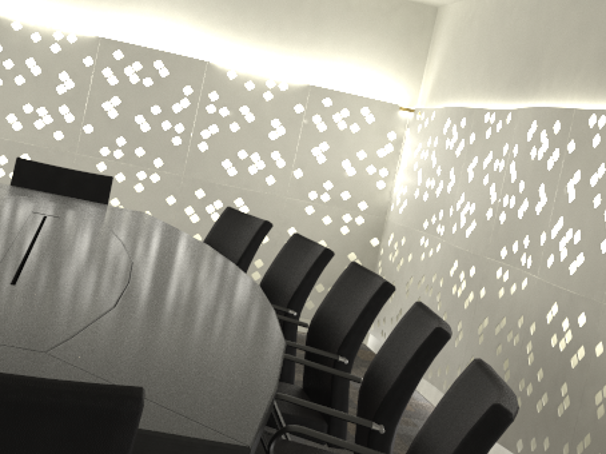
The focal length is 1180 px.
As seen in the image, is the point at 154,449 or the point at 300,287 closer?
the point at 154,449

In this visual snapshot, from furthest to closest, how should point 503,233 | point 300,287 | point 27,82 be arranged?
point 27,82 → point 503,233 → point 300,287

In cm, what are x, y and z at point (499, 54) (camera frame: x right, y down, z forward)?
(94, -83, 562)

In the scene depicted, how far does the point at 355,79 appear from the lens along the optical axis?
683 centimetres

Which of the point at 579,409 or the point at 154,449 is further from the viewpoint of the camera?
the point at 579,409

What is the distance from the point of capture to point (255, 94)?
6.62 metres

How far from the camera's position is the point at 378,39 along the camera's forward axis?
6.83 meters

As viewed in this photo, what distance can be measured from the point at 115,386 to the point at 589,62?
365 centimetres

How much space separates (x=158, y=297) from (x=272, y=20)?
4328 millimetres

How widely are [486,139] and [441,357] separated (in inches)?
39.9

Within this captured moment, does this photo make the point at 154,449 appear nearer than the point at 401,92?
Yes

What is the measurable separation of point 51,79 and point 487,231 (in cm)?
266

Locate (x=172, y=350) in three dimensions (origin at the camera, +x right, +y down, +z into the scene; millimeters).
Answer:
(-222, 211, 2032)

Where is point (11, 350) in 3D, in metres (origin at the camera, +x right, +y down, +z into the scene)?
(-0.43, 0.18, 1.76)

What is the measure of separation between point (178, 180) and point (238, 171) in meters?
0.34

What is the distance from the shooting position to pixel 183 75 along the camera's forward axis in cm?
652

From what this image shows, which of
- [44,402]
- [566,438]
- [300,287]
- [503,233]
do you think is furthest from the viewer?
[503,233]

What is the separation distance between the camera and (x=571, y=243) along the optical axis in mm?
4190

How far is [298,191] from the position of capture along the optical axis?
6.70 meters

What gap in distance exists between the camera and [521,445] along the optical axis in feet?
14.7

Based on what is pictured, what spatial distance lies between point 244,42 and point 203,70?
0.33 meters

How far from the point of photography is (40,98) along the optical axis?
6401 mm

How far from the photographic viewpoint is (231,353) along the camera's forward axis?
2.13 meters
